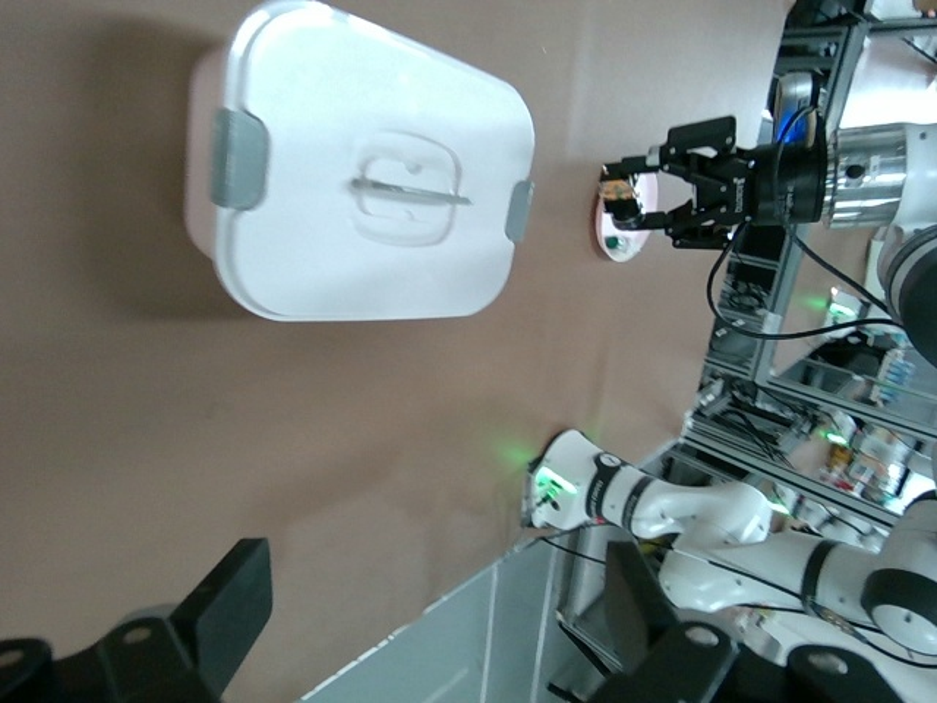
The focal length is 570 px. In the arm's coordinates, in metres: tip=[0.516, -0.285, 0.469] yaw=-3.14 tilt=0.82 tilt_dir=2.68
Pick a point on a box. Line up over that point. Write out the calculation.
Box: pixel (368, 183)
Spot straight below the gripper: (69, 275)
Error right in the image: about 0.200 m
Error up in the image: about 0.065 m
Image right, in the arm's axes = (cos(yaw), sin(yaw)) = (cos(-3.14), sin(-3.14)) = (-1.000, -0.002)
Image up, in the arm's axes = (-sin(yaw), cos(yaw)) = (0.002, -1.000)
Move = error right * image right + error up * image up = 0.200 * (-1.000, -0.002) + 0.065 * (0.002, -1.000) = (-0.200, -0.065) m
New position = tip + move = (0.516, -0.285) + (-0.200, -0.065) = (0.316, -0.350) m
Length of the move = sqrt((-0.200)^2 + (-0.065)^2) = 0.210 m
Lined up before moving (within 0.02 m)? 0.210 >= 0.02, so no
